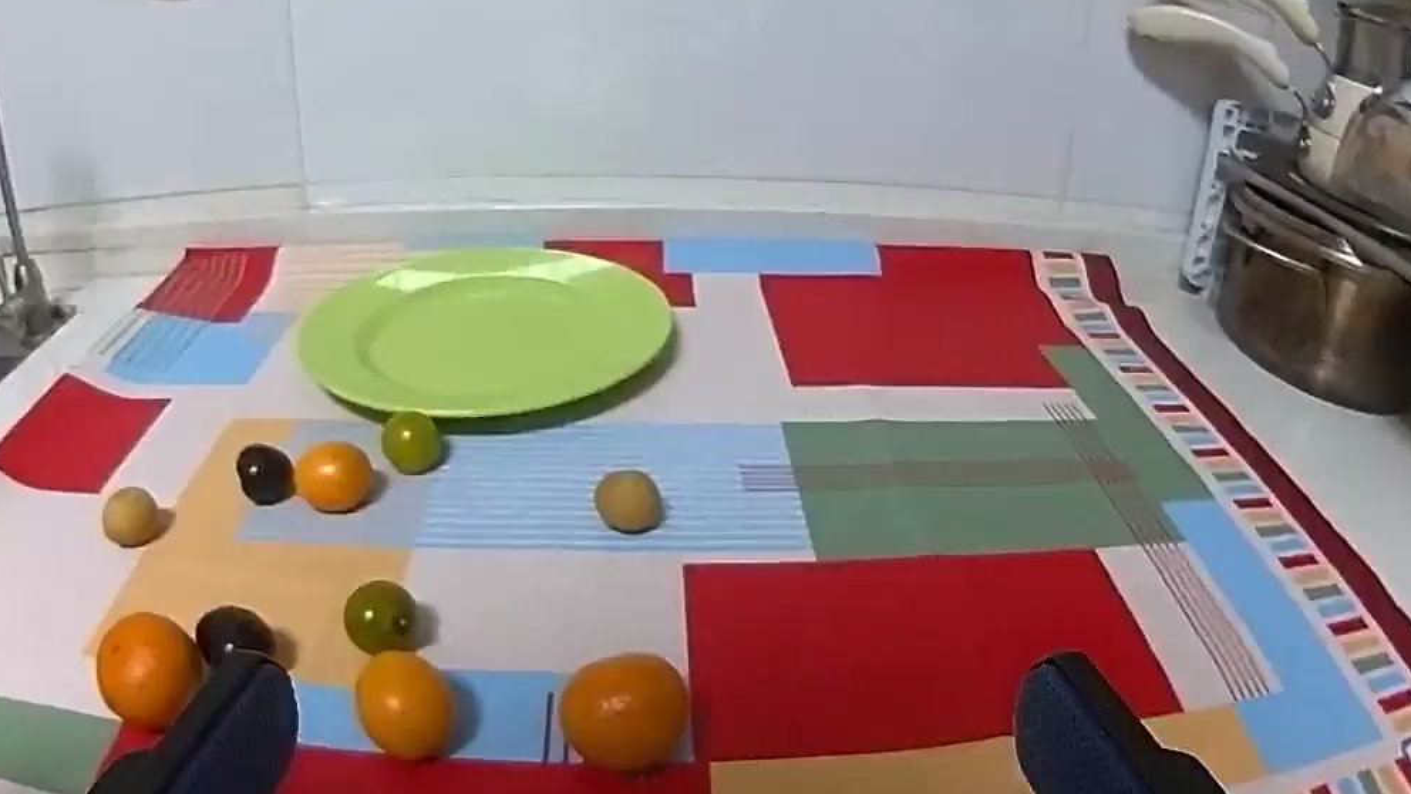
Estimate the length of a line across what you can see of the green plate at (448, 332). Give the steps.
Actual span ≈ 21.6 cm
Opposite edges: (299, 333), (670, 333)
Apparent span = 670 − 299 = 371 px
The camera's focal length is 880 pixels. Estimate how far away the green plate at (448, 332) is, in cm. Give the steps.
Depth = focal length × actual span / apparent span = 880 × 21.6 / 371 = 51.2 cm
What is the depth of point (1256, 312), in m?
0.515
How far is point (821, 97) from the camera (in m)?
0.586
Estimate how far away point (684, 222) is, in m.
0.617
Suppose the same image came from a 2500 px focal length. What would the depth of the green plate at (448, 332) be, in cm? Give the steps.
Depth = focal length × actual span / apparent span = 2500 × 21.6 / 371 = 145.6 cm
